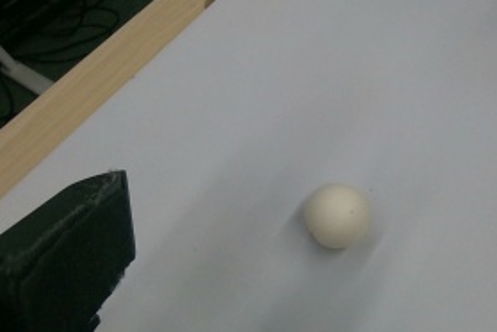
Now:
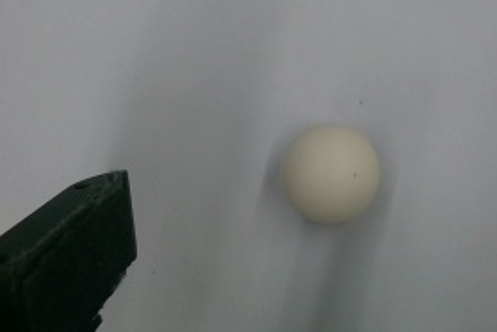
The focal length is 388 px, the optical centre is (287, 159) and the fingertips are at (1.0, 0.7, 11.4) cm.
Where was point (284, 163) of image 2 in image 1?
[305, 208]
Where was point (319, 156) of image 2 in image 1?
[328, 198]
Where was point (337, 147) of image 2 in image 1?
[341, 195]
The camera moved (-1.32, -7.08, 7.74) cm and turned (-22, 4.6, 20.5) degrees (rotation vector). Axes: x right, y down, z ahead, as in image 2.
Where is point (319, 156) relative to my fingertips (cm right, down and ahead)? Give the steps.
Same point in image 1: (328, 198)
Lens distortion: small
Without the rotation = (328, 198) rotated by (22, -4.6, -20.5) degrees = (282, 37)
Parallax in y = 37 − 156 = -119 px
Pixels from centre = 37 − 159 = -122 px
Depth = (focal length × move down − pixels from centre × move ahead) / parallax = (388 × (-7.08) − (-122) × 7.74) / (-119) = (-2747.04 − (-944.28)) / (-119) = -1802.76 / (-119) = 15.1 cm
Right of the camera = (x − centre x) × depth / focal length = (319 − 287) × 15.1 / 388 = 1.2 cm
Down from the camera = (y − centre y) × depth / focal length = (156 − 159) × 15.1 / 388 = -0.1 cm
Offset = (right, down, depth) − fingertips = (1.2, -0.1, 15.1) − (1.0, 0.7, 11.4) = (0.2, -0.8, 3.7) cm
Between the fingers? no
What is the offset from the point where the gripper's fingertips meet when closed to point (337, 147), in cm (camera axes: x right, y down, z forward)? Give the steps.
Same point in image 1: (341, 195)
Lens distortion: small
Without the rotation = (341, 195) rotated by (22, -4.6, -20.5) degrees = (294, 29)
Parallax in y = 29 − 147 = -118 px
Pixels from centre = 29 − 159 = -130 px
Depth = (focal length × move down − pixels from centre × move ahead) / parallax = (388 × (-7.08) − (-130) × 7.74) / (-118) = (-2747.04 − (-1006.2)) / (-118) = -1740.84 / (-118) = 14.8 cm
Right of the camera = (x − centre x) × depth / focal length = (337 − 287) × 14.8 / 388 = 1.9 cm
Down from the camera = (y − centre y) × depth / focal length = (147 − 159) × 14.8 / 388 = -0.5 cm
Offset = (right, down, depth) − fingertips = (1.9, -0.5, 14.8) − (1.0, 0.7, 11.4) = (0.9, -1.2, 3.4) cm
Between the fingers? no
